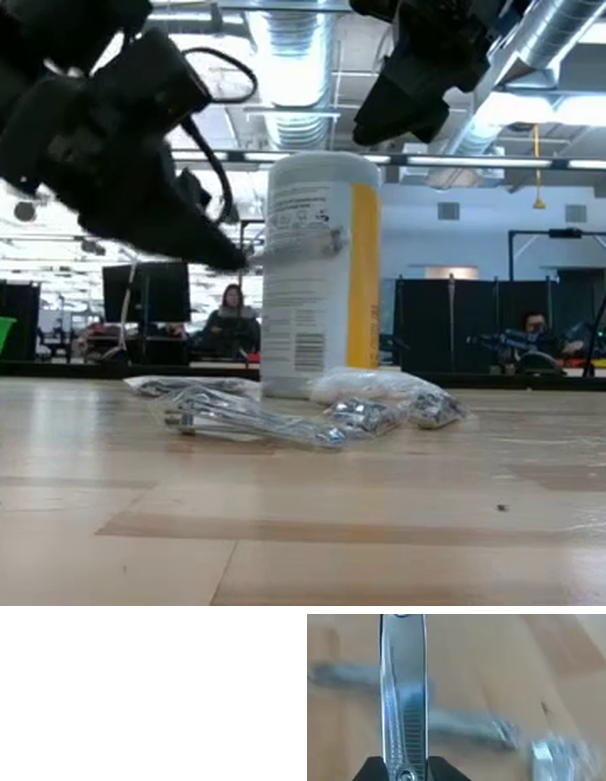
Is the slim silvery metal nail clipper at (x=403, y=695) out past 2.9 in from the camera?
yes
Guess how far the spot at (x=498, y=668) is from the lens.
10.3 in
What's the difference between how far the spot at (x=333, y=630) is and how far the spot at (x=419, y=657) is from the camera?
5.8 in
